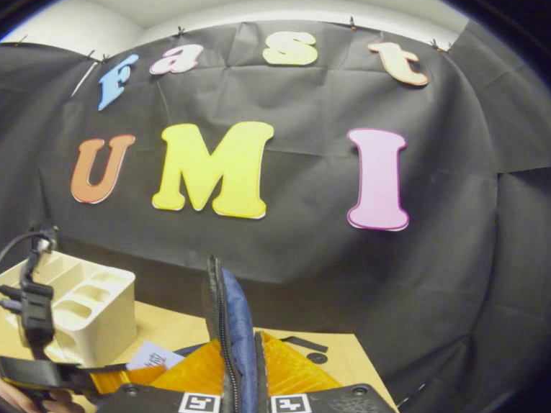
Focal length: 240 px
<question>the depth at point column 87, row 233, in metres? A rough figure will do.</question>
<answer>The camera is 0.67 m from point column 87, row 233.</answer>
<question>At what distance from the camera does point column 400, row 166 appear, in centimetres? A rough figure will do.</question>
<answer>Its depth is about 54 cm.</answer>
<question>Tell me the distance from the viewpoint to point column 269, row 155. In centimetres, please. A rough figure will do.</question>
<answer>Roughly 64 cm from the viewpoint.</answer>
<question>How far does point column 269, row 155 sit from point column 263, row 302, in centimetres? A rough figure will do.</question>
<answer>roughly 46 cm</answer>
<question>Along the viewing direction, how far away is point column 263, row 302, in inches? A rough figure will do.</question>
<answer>24 in.</answer>
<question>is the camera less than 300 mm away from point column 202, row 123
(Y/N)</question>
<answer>N</answer>
